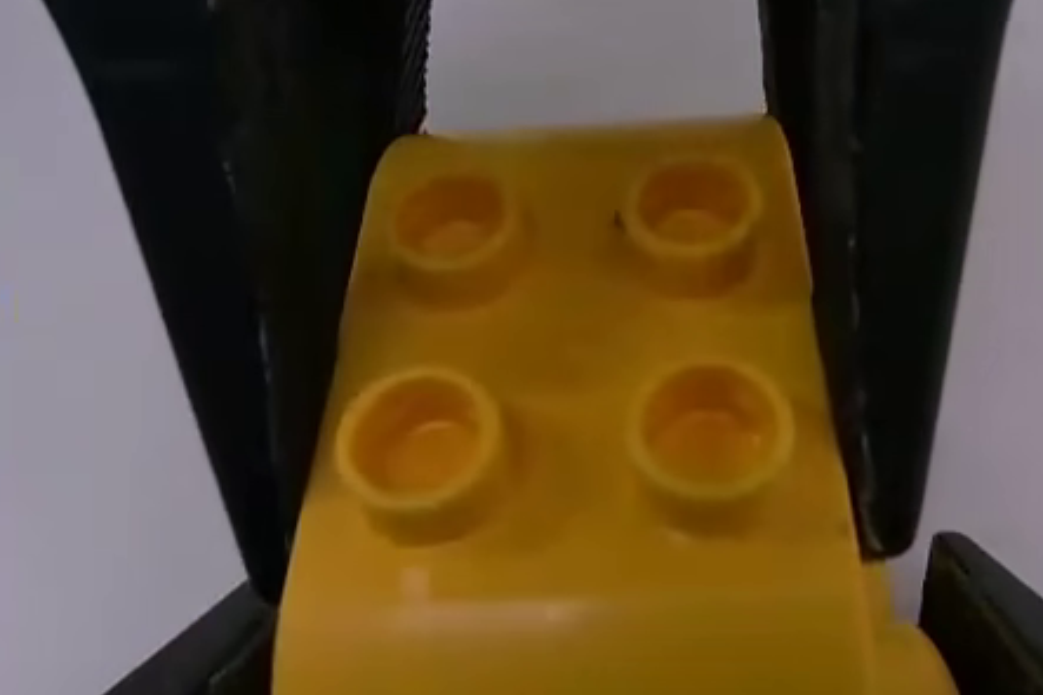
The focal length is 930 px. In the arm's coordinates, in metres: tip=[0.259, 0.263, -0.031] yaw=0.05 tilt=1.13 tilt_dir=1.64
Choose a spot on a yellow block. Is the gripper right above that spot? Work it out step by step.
Yellow block: pixel (578, 587)
Where the gripper would land: (631, 597)
Gap right in the image ~ -0.002 m
Gap up in the image ~ -0.013 m
Image right, in the arm's axes = (cos(yaw), sin(yaw)) = (cos(0.05), sin(0.05)) = (0.999, 0.050)
Image up, in the arm's axes = (-sin(yaw), cos(yaw)) = (-0.050, 0.999)
Move = gap right * image right + gap up * image up = -0.002 * (0.999, 0.050) + (-0.013) * (-0.050, 0.999) = (-0.001, -0.013) m
New position = tip + move = (0.259, 0.263) + (-0.001, -0.013) = (0.258, 0.250) m
Length of the move = sqrt((-0.001)**2 + (-0.013)**2) = 0.013 m
Lined up (within 0.02 m)? 0.013 < 0.02, so yes
